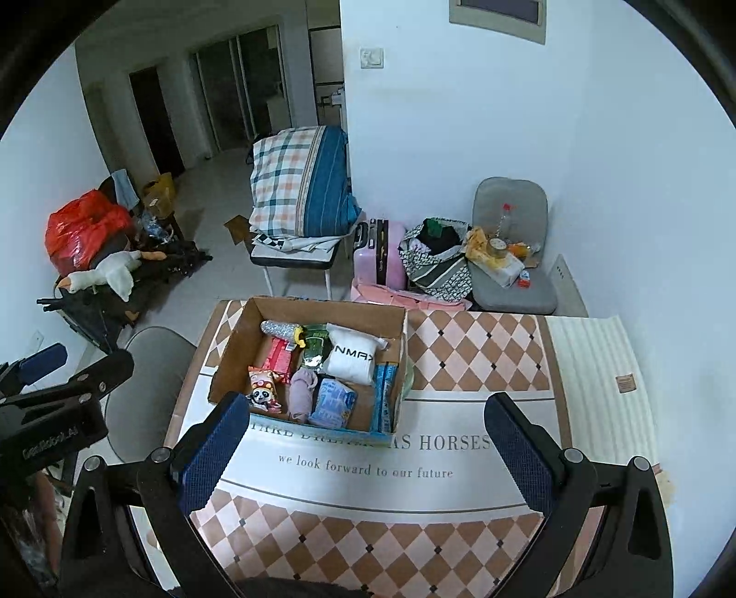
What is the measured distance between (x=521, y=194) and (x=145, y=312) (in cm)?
238.0

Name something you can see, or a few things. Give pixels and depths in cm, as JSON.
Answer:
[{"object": "checked cloth", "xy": [460, 359], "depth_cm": 56.9}, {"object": "blue tissue pack", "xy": [334, 403], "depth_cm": 47.7}, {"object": "glittery silver roll", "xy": [281, 328], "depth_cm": 56.3}, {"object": "open cardboard box", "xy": [239, 336], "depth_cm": 52.3}, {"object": "pink rolled cloth", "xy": [301, 391], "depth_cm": 49.3}, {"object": "panda toy packet", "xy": [262, 387], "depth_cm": 49.0}]

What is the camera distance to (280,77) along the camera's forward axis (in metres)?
2.68

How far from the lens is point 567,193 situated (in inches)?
35.61

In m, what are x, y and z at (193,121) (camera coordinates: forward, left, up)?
(2.810, 2.461, 2.722)

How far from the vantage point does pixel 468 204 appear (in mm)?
1165

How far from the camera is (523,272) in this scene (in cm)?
105.8

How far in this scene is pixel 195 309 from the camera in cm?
159.2

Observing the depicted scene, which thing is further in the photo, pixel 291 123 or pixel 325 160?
pixel 291 123

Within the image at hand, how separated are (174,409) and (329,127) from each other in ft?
4.28

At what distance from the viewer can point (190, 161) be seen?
3.28 meters

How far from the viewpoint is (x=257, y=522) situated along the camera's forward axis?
0.37m

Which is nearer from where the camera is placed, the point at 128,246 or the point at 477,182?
the point at 477,182

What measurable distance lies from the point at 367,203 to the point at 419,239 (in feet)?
0.97

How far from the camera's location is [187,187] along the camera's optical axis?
9.321 ft

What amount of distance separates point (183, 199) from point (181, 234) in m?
1.26

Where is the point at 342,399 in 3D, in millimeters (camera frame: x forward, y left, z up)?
(487, 42, -157)

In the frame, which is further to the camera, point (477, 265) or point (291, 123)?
point (291, 123)
